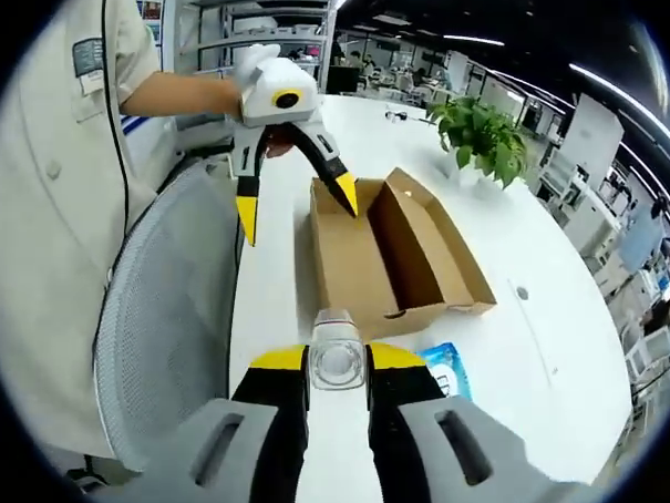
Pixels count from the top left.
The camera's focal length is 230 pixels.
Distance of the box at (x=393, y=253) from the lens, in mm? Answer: around 418 mm
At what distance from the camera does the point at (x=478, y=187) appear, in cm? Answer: around 71 cm
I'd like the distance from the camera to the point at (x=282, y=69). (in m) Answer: around 0.16 m
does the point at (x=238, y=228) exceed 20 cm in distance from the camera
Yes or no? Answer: yes
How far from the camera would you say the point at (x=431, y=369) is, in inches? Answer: around 10 in
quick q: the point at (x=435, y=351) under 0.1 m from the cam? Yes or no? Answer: no
